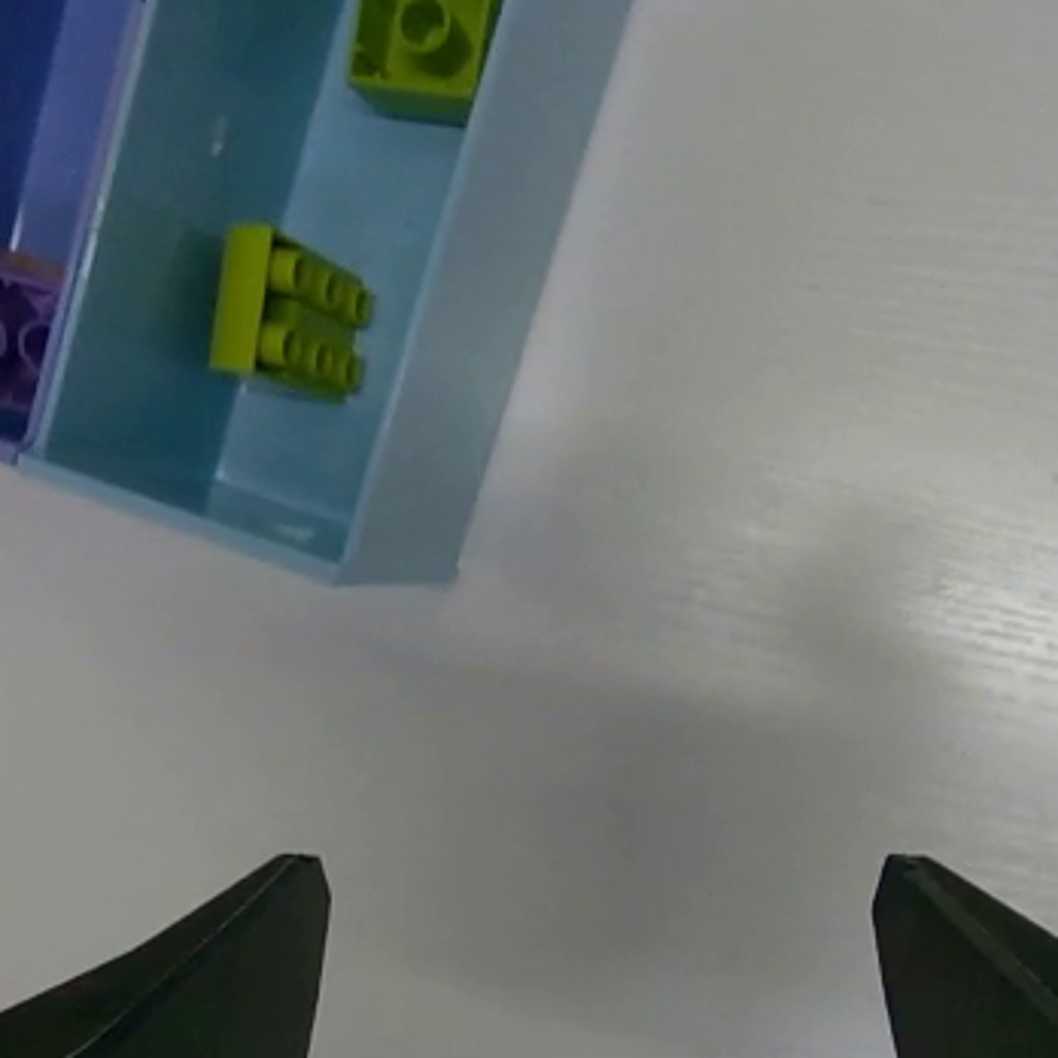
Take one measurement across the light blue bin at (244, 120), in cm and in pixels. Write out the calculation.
True size ≈ 9.6 cm
Edge pixels: (106, 161), (538, 289)
Size in the image = √((538 − 106)² + (289 − 161)²) = 451 px
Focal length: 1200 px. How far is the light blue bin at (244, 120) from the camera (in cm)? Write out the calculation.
Depth = focal length × true size / size in the image = 1200 × 9.6 / 451 = 25.5 cm
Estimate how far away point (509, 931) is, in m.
0.312
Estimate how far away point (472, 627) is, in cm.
30.6
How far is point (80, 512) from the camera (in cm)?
32.3
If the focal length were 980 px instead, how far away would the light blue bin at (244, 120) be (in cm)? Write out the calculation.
Depth = focal length × true size / size in the image = 980 × 9.6 / 451 = 20.9 cm
